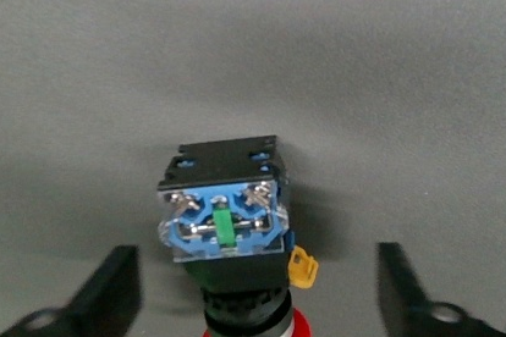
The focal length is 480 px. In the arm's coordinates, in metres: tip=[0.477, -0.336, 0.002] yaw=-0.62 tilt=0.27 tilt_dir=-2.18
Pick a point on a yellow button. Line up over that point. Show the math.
Yellow button: at (303, 268)
Going straight down, the gripper lands at: (260, 280)
Offset right in the picture ≈ 0.015 m
Offset up in the picture ≈ 0.017 m
Picture right, in the arm's axes = (cos(yaw), sin(yaw)) = (cos(-0.62), sin(-0.62)) = (0.814, -0.581)
Picture up, in the arm's axes = (-sin(yaw), cos(yaw)) = (0.581, 0.814)
Move = offset right * picture right + offset up * picture up = 0.015 * (0.814, -0.581) + 0.017 * (0.581, 0.814) = (0.022, 0.005) m
Goal = tip + move = (0.477, -0.336) + (0.022, 0.005) = (0.499, -0.331) m
Distance to move = sqrt(0.022^2 + 0.005^2) = 0.023 m
Lined up already (within 0.02 m)? 0.023 >= 0.02, so no
